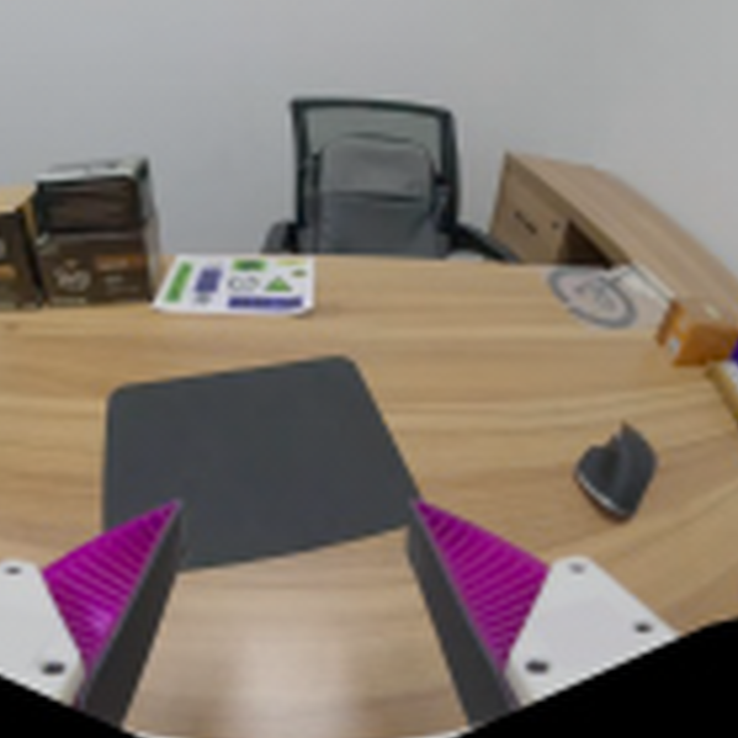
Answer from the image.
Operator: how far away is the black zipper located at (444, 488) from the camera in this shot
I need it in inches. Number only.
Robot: no black zipper in view
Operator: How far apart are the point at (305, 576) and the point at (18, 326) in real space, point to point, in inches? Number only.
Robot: 18.4
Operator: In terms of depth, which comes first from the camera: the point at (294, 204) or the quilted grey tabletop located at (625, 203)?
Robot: can't see any quilted grey tabletop
